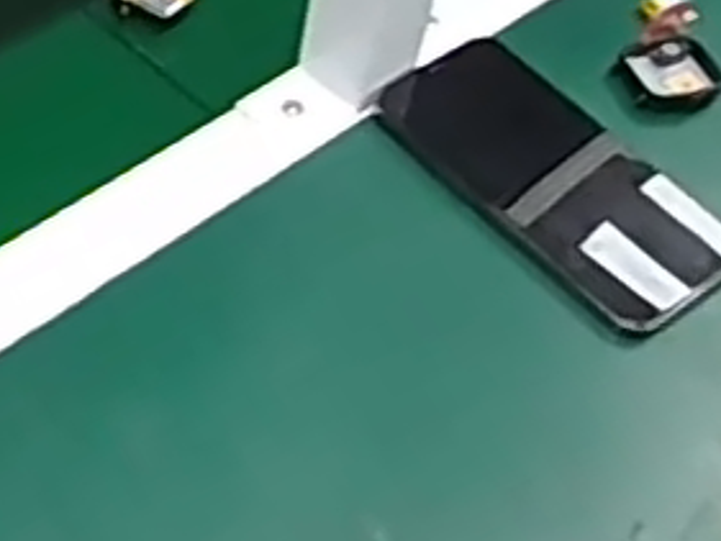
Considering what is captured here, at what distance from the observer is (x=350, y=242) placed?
2.020 ft

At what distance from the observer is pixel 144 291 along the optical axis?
582mm

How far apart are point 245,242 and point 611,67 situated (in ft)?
0.659

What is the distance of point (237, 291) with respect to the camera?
0.588 m

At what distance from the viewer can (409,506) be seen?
1.792 ft

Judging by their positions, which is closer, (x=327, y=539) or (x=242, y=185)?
(x=327, y=539)

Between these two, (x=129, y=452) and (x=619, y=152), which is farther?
(x=619, y=152)

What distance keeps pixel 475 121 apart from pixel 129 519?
0.245 m

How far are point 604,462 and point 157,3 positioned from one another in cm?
28.5

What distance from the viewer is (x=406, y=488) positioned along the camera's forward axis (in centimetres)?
54.9

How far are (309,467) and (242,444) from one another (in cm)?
2.5

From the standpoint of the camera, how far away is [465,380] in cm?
57.8

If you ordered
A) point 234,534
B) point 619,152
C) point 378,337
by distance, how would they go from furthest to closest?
point 619,152, point 378,337, point 234,534

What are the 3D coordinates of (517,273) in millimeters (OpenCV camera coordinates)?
(62, 1, 612)

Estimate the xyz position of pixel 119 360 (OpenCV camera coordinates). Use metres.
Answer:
(-0.091, 0.034, 0.558)

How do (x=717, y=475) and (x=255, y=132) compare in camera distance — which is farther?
(x=255, y=132)

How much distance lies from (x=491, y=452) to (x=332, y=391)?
0.204 feet

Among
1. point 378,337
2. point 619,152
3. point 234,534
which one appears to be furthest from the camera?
point 619,152

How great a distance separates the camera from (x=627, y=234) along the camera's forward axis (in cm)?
61.9

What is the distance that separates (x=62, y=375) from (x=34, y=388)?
0.012 m

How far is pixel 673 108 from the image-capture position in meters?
0.685

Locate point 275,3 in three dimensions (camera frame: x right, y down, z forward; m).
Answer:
(-0.042, -0.134, 0.745)

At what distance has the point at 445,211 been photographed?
2.078 feet
